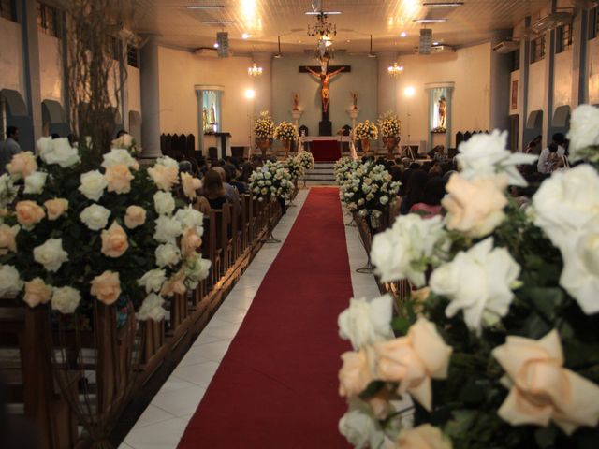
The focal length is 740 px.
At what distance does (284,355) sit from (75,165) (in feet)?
7.70

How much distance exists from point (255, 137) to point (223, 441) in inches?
939

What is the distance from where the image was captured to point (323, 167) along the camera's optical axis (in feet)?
85.7

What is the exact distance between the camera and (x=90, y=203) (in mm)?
3527

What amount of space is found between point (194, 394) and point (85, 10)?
2346 mm

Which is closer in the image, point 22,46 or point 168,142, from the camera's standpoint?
point 22,46

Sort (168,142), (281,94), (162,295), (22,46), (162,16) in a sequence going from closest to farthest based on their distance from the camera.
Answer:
(162,295)
(22,46)
(162,16)
(168,142)
(281,94)

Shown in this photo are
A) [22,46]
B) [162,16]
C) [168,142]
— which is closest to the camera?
[22,46]

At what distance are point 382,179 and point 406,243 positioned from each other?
24.3ft

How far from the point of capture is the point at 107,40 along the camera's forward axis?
12.0 ft

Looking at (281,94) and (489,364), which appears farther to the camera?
(281,94)

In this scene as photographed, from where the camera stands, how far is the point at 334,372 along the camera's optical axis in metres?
4.96

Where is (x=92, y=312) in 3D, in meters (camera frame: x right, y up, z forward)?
(-1.09, -0.47, 3.90)

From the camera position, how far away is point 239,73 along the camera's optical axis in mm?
28375

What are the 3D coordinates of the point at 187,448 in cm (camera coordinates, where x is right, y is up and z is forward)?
(-57, -114, 377)

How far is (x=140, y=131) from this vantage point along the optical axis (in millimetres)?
23516

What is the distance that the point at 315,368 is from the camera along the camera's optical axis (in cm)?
505

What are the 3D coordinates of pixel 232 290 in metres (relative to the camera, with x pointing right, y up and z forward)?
(-0.70, -0.69, 7.71)

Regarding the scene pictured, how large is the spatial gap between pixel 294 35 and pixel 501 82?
6726 millimetres

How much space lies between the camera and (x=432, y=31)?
22484 mm

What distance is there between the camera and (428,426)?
143 cm

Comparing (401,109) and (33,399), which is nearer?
(33,399)

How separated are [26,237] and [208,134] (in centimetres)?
2409
